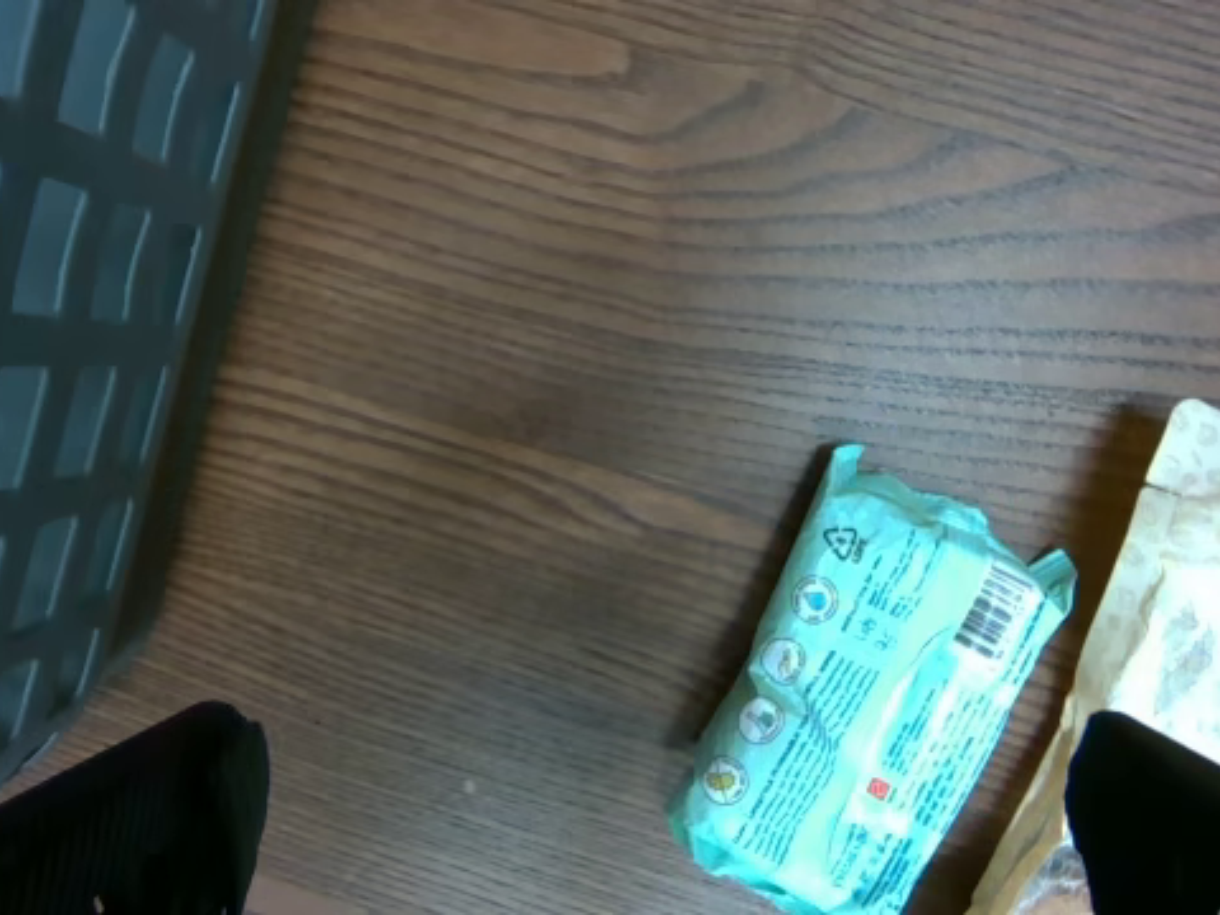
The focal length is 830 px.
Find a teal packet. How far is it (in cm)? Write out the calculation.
Pixel: (847, 740)
Edge pixels: (755, 644), (987, 759)
Span in the image = sqrt((987 - 755)^2 + (759 - 644)^2) = 259 px
Real span ≈ 7.2 cm
Distance from the camera = focal length * real span / span in the image = 830 * 7.2 / 259 = 23.1 cm
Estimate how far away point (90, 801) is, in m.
0.070
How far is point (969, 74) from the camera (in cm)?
23.6
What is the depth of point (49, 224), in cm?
15.3
